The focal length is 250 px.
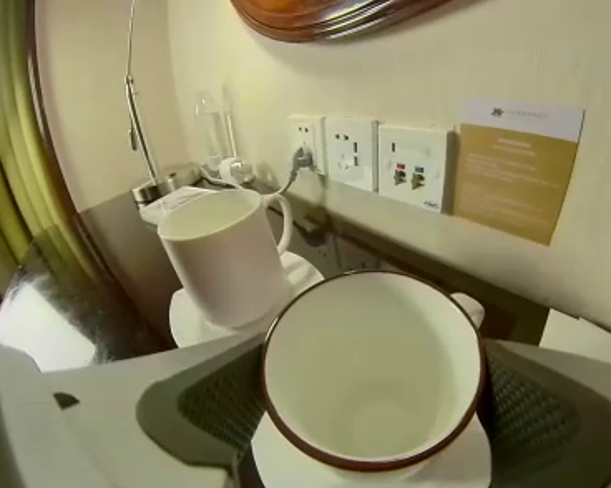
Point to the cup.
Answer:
[376,362]

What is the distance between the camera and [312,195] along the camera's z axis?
1.401ft

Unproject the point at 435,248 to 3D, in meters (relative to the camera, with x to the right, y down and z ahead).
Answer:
(0.147, 0.007, 0.259)

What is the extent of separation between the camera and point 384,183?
27.7 centimetres

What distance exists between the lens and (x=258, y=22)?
1.040ft

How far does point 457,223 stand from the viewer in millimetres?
223

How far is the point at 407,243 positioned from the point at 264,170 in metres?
0.377

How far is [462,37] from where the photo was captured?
0.138m

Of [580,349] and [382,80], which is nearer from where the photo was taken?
[580,349]

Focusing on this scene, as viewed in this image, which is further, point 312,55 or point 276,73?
point 276,73

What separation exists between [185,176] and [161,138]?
74.5 cm

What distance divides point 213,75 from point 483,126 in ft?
2.353

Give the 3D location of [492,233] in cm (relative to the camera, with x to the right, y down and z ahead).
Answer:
(17.5, -0.6, 19.4)

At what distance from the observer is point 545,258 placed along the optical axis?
0.158 metres

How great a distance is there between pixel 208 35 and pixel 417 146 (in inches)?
27.83

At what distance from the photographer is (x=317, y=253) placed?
31.0 cm

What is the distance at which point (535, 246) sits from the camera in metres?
0.162

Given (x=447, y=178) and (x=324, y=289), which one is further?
(x=447, y=178)
